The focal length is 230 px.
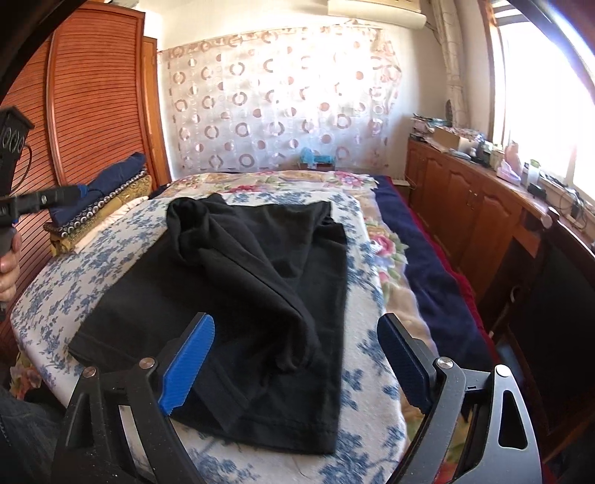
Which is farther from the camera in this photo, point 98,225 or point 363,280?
point 98,225

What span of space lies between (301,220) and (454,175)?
1.37 meters

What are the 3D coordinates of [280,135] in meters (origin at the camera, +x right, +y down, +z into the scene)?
(-0.122, -1.061, 1.819)

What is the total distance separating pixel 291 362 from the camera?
159 millimetres

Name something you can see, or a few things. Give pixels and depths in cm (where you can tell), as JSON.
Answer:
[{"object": "blue-flowered bed cover", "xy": [74, 268]}, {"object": "black garment", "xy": [241, 283], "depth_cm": 18.2}, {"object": "wooden wardrobe", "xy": [92, 112]}, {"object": "dark chair", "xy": [557, 298]}, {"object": "floral quilt", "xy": [282, 182], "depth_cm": 121.1}]

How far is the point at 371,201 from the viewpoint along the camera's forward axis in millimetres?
1027

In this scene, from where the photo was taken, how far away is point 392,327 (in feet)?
0.31

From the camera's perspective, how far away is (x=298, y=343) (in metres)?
0.16

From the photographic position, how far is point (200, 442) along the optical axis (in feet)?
0.39

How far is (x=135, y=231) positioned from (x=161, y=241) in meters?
0.12

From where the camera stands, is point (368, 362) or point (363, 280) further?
point (363, 280)

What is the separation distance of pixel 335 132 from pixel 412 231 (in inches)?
53.21

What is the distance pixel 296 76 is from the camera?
4.909 ft

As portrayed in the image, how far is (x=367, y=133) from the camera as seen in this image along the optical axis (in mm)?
1722

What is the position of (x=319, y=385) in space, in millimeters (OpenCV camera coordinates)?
(18, 91, 150)

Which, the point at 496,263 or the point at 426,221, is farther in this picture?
the point at 426,221

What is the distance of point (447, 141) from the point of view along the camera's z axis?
3.963 feet

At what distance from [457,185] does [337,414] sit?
4.854 ft
